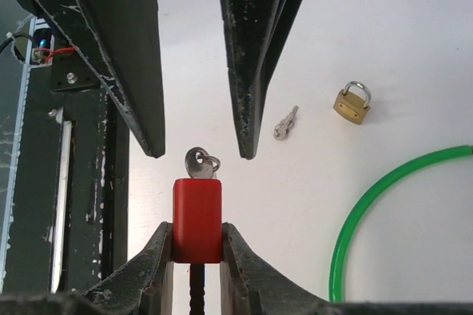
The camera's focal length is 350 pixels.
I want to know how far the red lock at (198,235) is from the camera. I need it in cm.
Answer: 12.1 centimetres from the camera.
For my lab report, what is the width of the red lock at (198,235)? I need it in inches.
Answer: 0.7 inches
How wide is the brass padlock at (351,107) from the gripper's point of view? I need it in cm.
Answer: That'd be about 3.6 centimetres.
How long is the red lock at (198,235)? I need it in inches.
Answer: Around 1.2 inches long.
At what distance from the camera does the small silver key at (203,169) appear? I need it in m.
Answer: 0.140 metres.
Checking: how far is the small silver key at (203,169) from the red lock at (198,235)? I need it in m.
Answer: About 0.031 metres.
